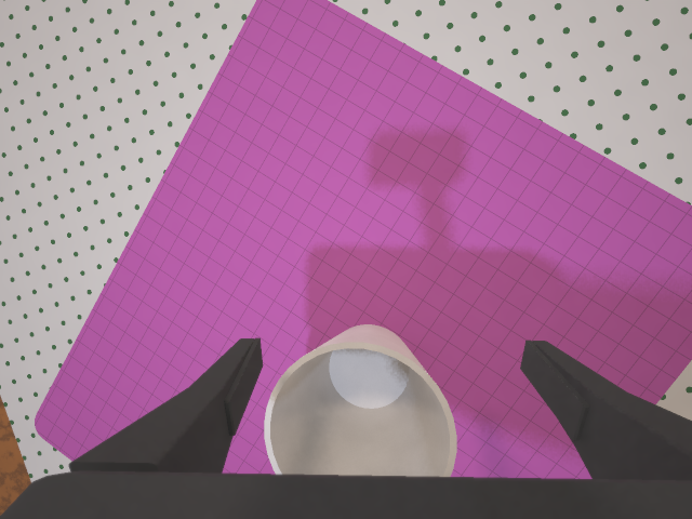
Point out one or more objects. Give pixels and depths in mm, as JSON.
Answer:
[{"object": "cup", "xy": [360, 411], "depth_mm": 234}]

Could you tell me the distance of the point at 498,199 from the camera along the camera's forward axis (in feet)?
0.730

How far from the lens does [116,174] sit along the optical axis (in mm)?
260

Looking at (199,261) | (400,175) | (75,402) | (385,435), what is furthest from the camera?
(75,402)

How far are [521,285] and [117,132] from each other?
321 mm

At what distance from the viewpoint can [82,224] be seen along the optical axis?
10.47 inches

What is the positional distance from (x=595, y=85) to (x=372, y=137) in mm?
145

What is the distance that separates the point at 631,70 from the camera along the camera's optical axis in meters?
0.208

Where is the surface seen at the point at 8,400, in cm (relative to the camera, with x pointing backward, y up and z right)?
(-28.4, -12.2, -29.1)

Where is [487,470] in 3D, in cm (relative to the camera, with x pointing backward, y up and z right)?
(-23.3, -14.9, 10.0)

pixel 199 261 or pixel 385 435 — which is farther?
pixel 199 261

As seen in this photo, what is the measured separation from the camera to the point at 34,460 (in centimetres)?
28.4

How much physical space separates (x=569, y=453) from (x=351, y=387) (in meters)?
0.154

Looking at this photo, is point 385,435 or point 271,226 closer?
point 385,435

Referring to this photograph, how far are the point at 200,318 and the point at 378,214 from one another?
158 millimetres

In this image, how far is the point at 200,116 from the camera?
247mm

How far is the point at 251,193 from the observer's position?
24.5 centimetres

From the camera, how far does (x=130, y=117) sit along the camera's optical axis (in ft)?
0.838
